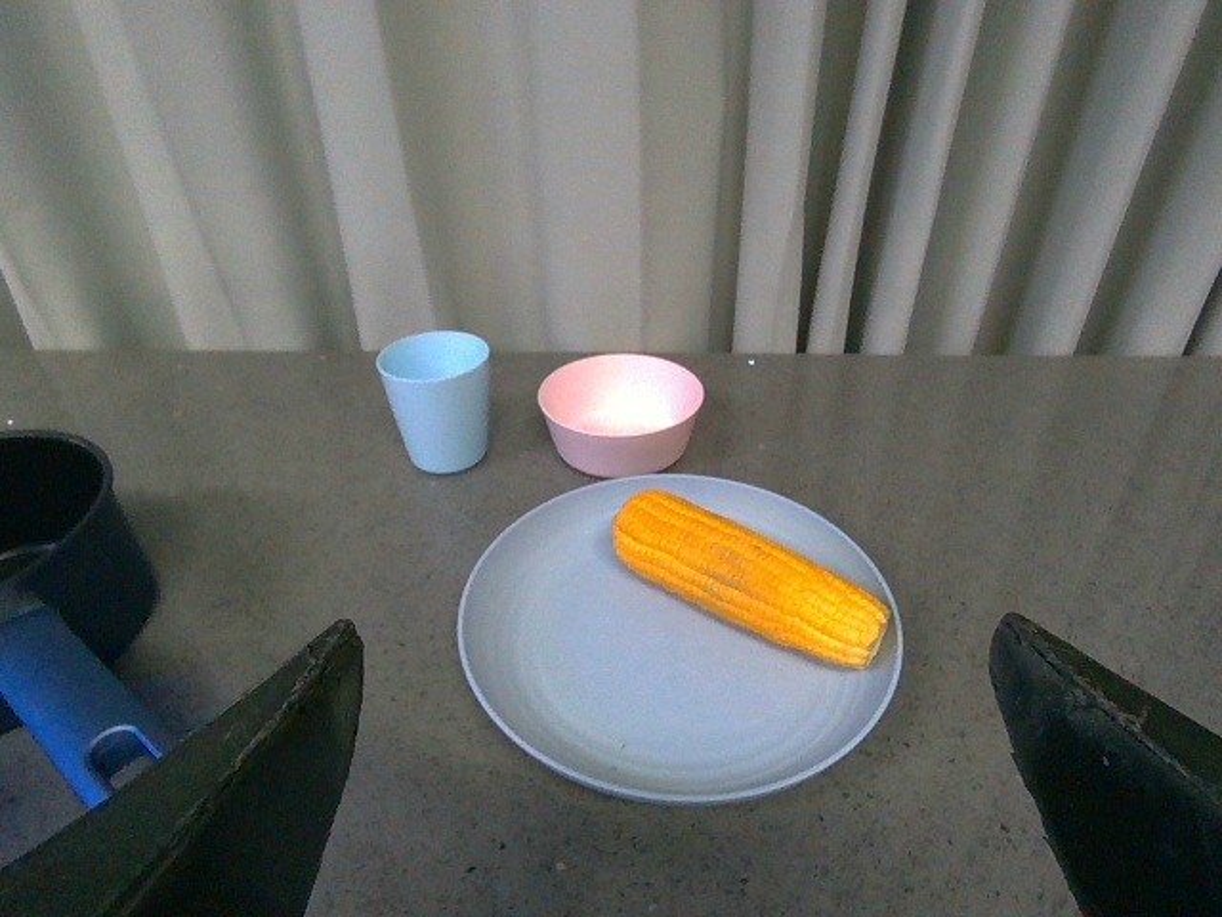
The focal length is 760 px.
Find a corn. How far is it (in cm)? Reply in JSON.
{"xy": [694, 553], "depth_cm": 40.4}
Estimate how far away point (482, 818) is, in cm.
32.6
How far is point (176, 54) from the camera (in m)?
0.583
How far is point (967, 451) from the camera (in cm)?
57.6
